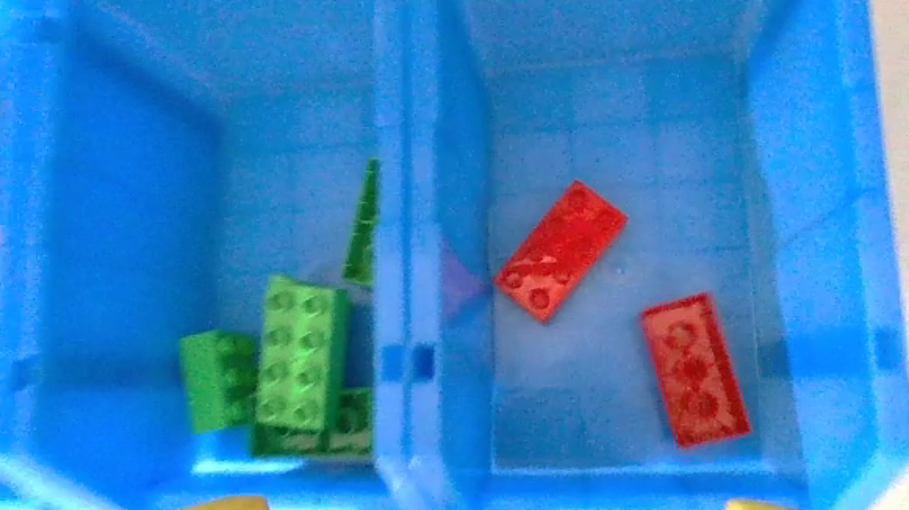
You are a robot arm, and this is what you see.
> Could a parallel gripper set to 10 millimeters close around the red lego near (581, 222)? Write 1 for yes and 0 for no.
0
> Longest visible extent of the red lego near (581, 222)? Use mm.
64 millimeters
> Estimate how far from the lens the red lego near (581, 222) is. Use mm.
292 millimeters
